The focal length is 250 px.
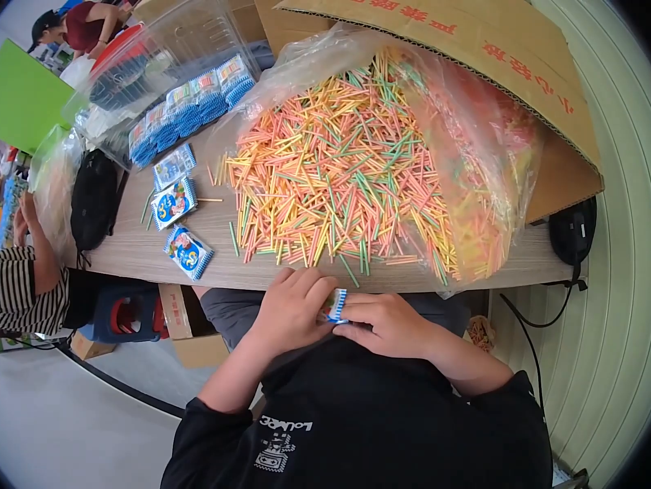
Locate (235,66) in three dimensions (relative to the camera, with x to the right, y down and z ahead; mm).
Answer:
(-179, -369, 398)

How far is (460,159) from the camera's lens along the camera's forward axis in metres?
0.361

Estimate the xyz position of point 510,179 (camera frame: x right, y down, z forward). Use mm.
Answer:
(297, -102, 311)

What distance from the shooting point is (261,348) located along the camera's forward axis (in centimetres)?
30.4

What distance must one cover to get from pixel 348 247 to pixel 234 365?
9.98 inches

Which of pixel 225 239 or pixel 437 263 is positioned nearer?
pixel 437 263

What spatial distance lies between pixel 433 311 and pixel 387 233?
0.172 metres

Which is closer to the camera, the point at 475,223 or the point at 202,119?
the point at 475,223

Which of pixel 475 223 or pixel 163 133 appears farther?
pixel 163 133

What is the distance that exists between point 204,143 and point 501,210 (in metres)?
0.577

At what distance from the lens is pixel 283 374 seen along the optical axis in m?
0.414

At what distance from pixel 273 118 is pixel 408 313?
39.7 cm

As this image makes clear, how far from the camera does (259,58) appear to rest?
439 millimetres

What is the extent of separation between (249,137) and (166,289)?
70.4cm

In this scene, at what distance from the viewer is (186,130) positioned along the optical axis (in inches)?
17.18

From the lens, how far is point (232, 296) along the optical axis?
0.482m

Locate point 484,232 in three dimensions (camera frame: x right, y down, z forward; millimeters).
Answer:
(270, -19, 363)

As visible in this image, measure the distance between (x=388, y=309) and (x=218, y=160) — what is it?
40.7cm

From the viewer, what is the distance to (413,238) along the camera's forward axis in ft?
1.277

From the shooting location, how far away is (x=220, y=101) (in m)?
0.415

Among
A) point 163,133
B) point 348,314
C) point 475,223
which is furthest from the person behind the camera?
point 163,133

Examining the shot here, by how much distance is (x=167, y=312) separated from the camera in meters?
0.792

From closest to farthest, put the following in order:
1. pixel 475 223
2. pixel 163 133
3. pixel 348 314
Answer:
1. pixel 348 314
2. pixel 475 223
3. pixel 163 133
